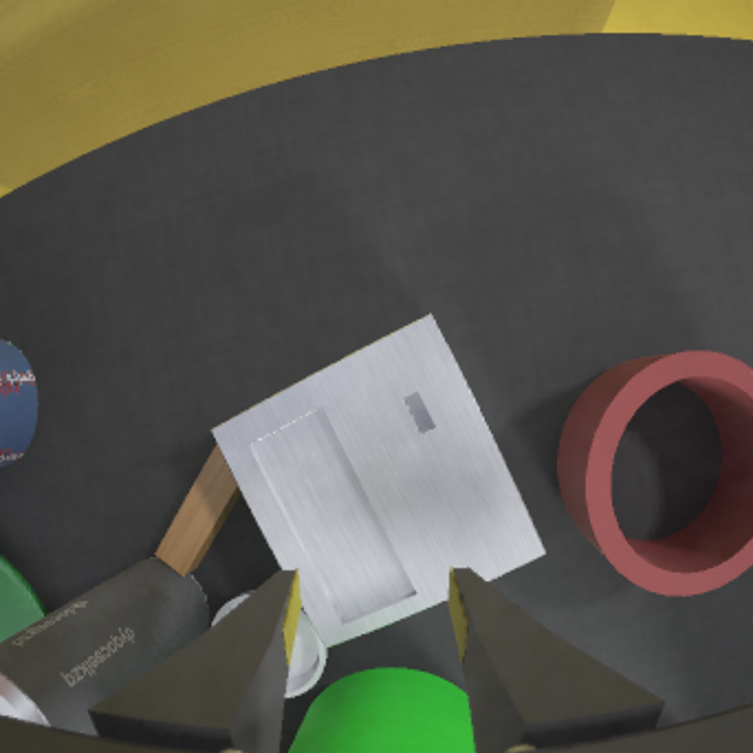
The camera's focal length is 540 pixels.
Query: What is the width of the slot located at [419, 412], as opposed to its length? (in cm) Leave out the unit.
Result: 0.6
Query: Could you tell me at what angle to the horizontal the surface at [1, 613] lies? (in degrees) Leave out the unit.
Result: 0
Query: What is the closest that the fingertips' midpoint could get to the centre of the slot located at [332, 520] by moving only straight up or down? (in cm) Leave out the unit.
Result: 2.4
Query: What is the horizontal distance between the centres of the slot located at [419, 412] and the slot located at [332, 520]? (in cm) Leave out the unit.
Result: 5.1
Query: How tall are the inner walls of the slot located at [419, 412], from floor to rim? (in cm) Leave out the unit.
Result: 0.7
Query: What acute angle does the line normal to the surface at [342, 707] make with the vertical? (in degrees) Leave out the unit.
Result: 89
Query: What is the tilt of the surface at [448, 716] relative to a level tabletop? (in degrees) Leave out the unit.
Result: 89
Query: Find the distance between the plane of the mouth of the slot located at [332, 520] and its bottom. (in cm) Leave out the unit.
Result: 0.4
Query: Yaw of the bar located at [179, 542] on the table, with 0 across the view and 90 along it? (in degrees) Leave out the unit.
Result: 56
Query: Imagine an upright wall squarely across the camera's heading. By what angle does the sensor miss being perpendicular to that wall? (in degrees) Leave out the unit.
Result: 7
